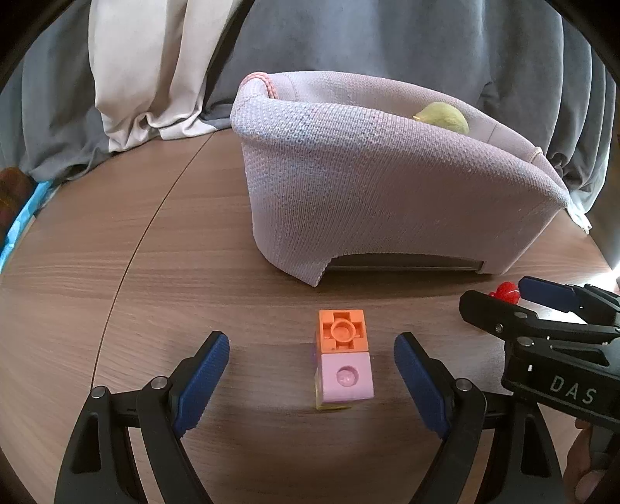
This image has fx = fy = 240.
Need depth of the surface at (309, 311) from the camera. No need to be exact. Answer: about 14 cm
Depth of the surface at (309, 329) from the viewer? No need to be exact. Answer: about 14 cm
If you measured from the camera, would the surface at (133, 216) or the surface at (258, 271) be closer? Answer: the surface at (258, 271)
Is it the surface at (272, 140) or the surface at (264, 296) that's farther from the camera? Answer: the surface at (264, 296)
